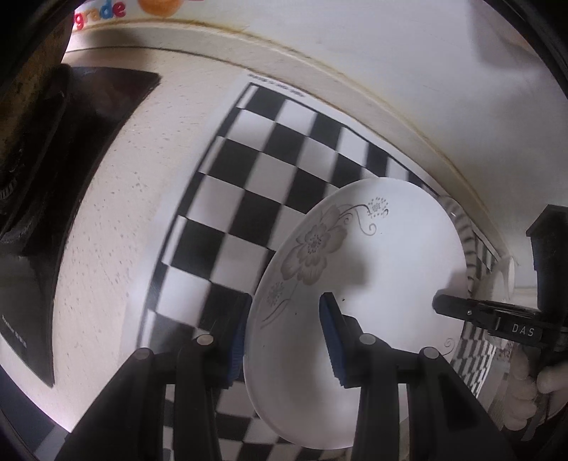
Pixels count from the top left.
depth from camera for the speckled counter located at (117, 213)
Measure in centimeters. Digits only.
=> 15.0
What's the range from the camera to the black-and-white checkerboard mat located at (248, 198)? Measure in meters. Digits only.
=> 0.187
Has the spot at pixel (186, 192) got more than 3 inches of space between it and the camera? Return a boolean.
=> True
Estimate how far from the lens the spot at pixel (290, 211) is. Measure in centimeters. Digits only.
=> 19.7
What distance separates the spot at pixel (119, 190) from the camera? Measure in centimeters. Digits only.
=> 15.2
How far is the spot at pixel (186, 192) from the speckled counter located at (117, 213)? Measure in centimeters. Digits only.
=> 7.0
